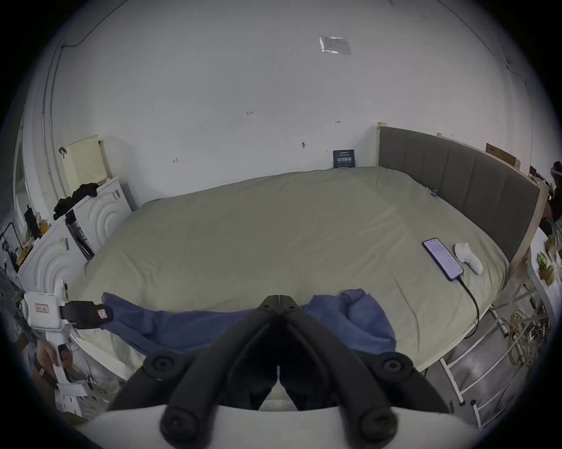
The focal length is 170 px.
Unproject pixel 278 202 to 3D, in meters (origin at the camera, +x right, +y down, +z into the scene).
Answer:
(-0.013, -0.100, 0.744)

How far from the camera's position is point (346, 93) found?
881 mm

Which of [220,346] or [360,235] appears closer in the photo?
[220,346]

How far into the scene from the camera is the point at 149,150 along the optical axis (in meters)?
0.976

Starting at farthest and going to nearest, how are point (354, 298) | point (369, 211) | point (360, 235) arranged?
point (369, 211) > point (360, 235) > point (354, 298)

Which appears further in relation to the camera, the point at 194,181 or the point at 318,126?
the point at 194,181

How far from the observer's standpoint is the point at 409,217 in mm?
504

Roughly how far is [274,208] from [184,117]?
3.218 feet

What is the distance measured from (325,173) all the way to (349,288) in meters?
0.839

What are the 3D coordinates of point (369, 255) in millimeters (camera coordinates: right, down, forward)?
(246, 85, 416)

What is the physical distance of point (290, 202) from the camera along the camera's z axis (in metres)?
0.727

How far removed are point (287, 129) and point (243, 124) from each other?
30.9 cm

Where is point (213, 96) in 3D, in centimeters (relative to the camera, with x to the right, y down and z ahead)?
(-46.1, -87.1, 85.0)

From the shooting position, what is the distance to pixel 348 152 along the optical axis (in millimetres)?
1131

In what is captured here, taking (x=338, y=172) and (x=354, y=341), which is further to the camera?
(x=338, y=172)

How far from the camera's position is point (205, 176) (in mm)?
1154

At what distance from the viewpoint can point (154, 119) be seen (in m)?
0.851

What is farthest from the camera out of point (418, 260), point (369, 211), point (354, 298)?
point (369, 211)

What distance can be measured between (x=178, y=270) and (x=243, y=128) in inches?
38.53

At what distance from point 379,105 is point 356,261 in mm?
1264

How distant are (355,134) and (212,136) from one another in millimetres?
1046

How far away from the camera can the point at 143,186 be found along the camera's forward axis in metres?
1.123

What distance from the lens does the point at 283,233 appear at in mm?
548
